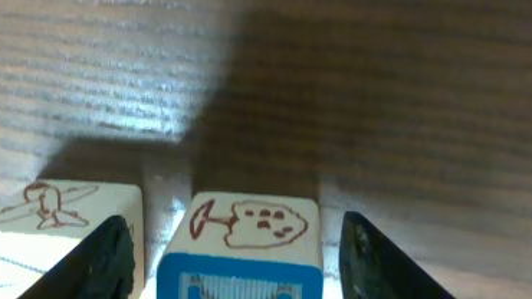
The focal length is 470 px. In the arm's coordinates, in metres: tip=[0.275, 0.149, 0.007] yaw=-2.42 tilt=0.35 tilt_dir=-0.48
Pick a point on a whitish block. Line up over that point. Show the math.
Whitish block: at (239, 268)
Where the gripper would land: (226, 255)
Error right in the picture ≈ 0.005 m
Error up in the picture ≈ 0.004 m
Picture right, in the arm's axes = (cos(yaw), sin(yaw)) = (cos(-2.42), sin(-2.42)) = (-0.751, -0.661)
Picture up, in the arm's axes = (-sin(yaw), cos(yaw)) = (0.661, -0.751)
Move = error right * picture right + error up * picture up = 0.005 * (-0.751, -0.661) + 0.004 * (0.661, -0.751) = (-0.001, -0.006) m
New position = tip + move = (0.275, 0.149) + (-0.001, -0.006) = (0.274, 0.143) m
Distance to move = sqrt((-0.001)^2 + (-0.006)^2) = 0.006 m
Already lined up (within 0.02 m)? 0.006 < 0.02, so yes
